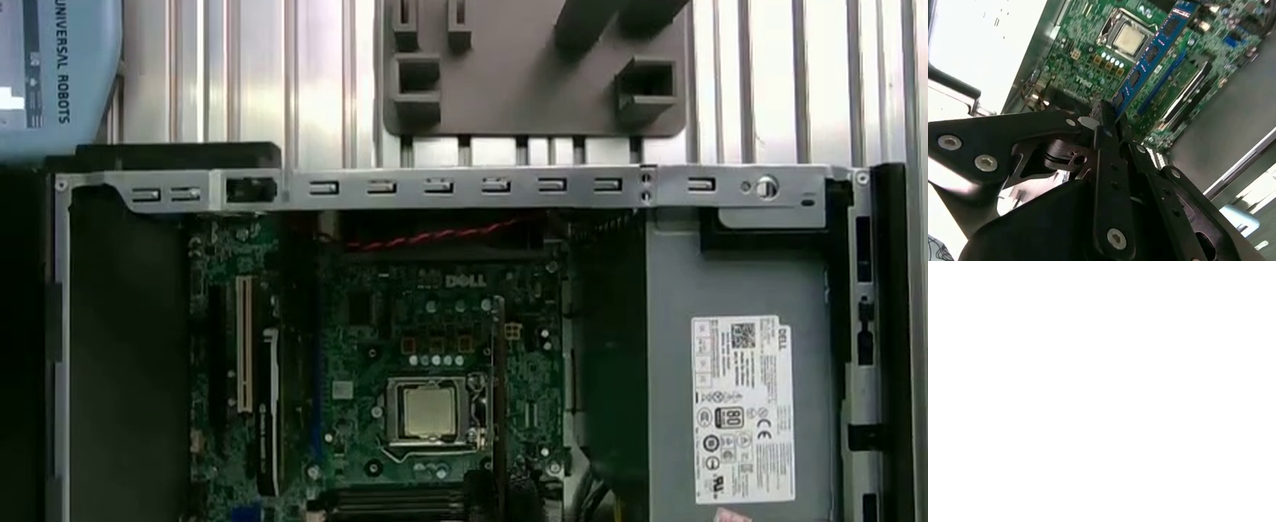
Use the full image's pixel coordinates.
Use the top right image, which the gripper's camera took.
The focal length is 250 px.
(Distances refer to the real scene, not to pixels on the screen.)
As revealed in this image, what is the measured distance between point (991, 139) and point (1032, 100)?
24.8cm

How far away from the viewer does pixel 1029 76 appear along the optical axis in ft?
1.122

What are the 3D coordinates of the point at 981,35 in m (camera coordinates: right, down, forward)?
(-0.100, -0.079, 0.202)

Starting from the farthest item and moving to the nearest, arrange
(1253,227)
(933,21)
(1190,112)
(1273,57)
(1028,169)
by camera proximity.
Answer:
(1253,227) → (1190,112) → (1273,57) → (933,21) → (1028,169)

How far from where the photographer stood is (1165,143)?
0.425m

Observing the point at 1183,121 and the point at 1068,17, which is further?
the point at 1183,121

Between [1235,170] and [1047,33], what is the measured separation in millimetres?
277

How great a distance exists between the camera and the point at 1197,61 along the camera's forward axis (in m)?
0.309

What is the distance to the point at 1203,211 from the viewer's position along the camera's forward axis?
0.105 m

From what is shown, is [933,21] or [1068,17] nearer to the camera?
[933,21]

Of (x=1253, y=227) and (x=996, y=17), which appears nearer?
(x=996, y=17)

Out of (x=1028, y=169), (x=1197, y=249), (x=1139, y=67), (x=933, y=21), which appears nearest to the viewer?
(x=1197, y=249)

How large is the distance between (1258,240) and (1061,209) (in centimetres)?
234.8

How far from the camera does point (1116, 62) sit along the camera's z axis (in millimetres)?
349

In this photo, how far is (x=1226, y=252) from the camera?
9.2cm

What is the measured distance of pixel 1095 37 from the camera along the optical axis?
0.339m

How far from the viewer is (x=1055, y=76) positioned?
36.2 cm

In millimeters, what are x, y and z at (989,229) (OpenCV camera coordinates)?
(-28, 24, 59)

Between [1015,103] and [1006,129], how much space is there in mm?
213

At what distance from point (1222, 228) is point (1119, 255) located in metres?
0.057

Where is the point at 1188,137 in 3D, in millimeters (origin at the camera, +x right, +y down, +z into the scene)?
(135, 10, 395)

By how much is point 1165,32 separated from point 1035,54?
0.185 m

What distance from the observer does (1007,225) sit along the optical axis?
0.062 meters
